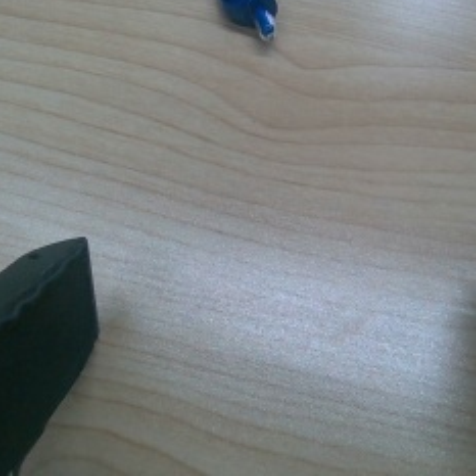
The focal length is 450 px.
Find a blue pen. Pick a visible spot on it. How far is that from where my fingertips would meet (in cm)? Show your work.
Where the fingertips would meet: pixel (297, 256), depth ≈ 11.2 cm
Blue pen: pixel (258, 7), depth ≈ 13.7 cm
Forward = object depth - fingertip depth = 13.7 - 11.2 = 2.5 cm
Right of the fingertips ≈ -1.0 cm
Down from the fingertips ≈ -7.6 cm
Distance = sqrt(forward^2 + right^2 + down^2) = sqrt(2.5^2 + (-1.0)^2 + (-7.6)^2) = 8.1 cm
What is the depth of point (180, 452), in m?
0.090
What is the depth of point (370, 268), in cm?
10.8
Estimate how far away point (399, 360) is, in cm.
9.8
